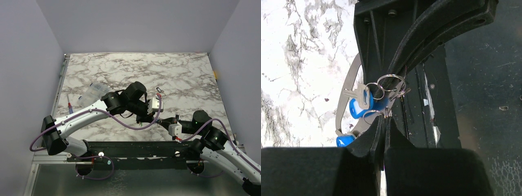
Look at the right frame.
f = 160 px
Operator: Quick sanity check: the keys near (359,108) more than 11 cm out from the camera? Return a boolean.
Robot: true
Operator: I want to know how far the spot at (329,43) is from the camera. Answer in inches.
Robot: 14.5 in
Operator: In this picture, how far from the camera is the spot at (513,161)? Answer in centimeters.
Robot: 39.4 cm
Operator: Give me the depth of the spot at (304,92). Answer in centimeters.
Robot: 34.7 cm
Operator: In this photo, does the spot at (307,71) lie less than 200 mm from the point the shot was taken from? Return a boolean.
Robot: false
